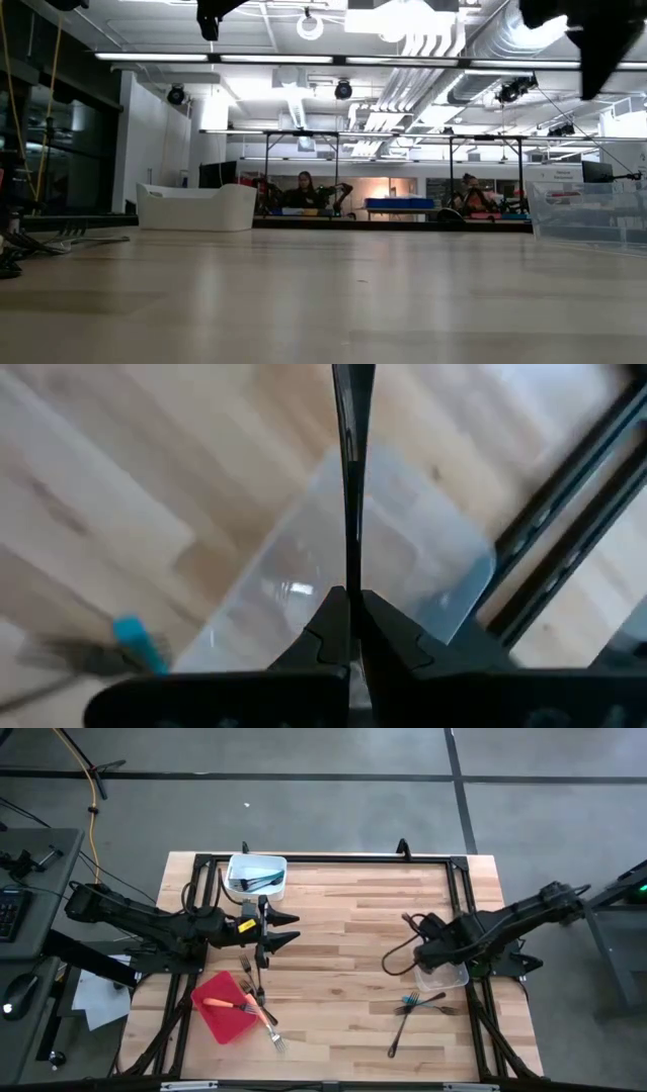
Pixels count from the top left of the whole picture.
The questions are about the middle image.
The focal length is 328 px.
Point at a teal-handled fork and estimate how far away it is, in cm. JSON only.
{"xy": [136, 642], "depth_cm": 25.2}
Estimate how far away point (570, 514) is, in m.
0.32
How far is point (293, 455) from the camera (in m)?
0.27
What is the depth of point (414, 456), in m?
0.29
